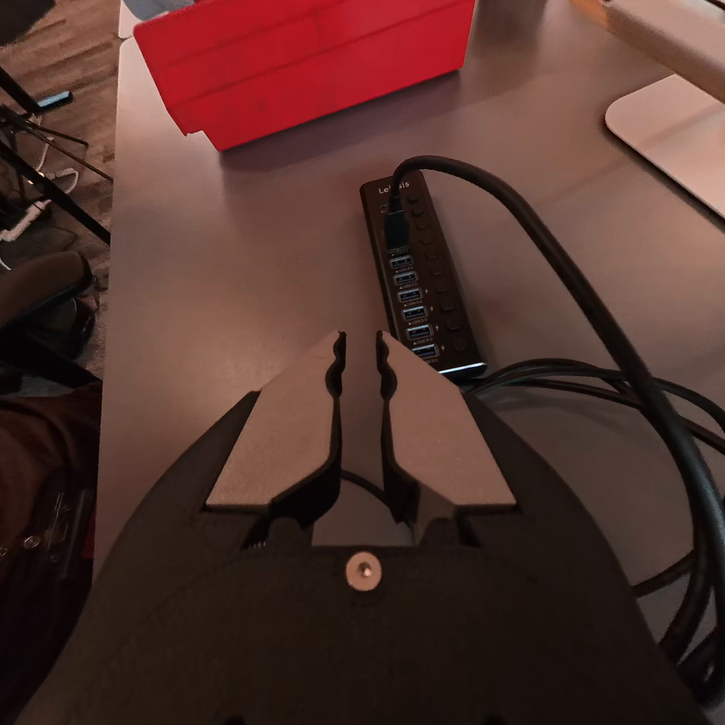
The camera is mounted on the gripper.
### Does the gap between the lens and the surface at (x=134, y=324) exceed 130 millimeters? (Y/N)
Y

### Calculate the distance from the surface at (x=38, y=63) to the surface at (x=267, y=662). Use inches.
171 inches

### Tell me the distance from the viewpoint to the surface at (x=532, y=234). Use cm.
9 centimeters

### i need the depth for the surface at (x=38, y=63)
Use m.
2.48 meters

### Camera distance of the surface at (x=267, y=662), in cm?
4 centimeters

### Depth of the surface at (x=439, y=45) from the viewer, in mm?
282 millimeters

